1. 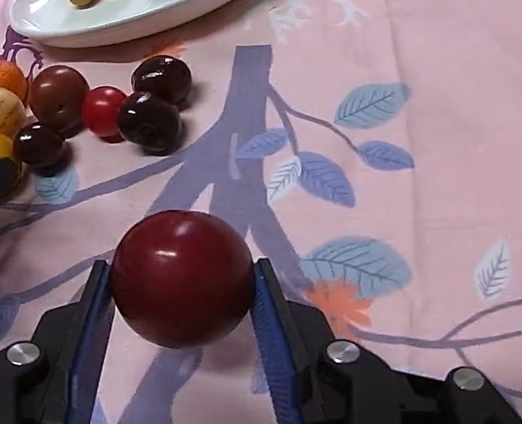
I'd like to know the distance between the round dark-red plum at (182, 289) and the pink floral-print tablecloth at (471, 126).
Approximately 160 millimeters
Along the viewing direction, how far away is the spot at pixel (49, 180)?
Approximately 220 millimeters
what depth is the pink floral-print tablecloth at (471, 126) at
Approximately 190 millimeters
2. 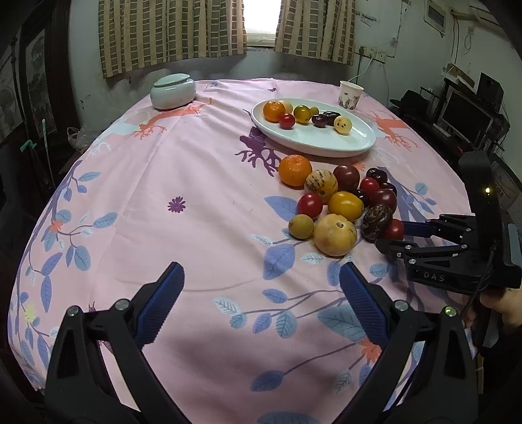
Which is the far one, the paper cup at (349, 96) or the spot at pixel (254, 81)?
The spot at pixel (254, 81)
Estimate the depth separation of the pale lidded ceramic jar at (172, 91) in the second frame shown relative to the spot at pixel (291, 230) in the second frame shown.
Approximately 230 millimeters
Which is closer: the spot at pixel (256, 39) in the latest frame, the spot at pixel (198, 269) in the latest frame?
The spot at pixel (198, 269) in the latest frame
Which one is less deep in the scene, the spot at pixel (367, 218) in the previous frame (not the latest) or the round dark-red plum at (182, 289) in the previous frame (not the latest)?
The round dark-red plum at (182, 289) in the previous frame (not the latest)
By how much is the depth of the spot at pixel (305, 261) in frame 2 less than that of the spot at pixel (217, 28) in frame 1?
82 millimeters
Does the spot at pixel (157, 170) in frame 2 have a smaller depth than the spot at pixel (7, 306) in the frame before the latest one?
No
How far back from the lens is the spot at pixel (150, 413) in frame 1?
Approximately 143 millimeters
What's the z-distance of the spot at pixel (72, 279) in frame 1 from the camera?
Approximately 181 millimeters
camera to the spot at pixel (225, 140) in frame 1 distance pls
Approximately 216 millimeters
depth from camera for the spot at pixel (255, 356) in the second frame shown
Approximately 126 millimeters
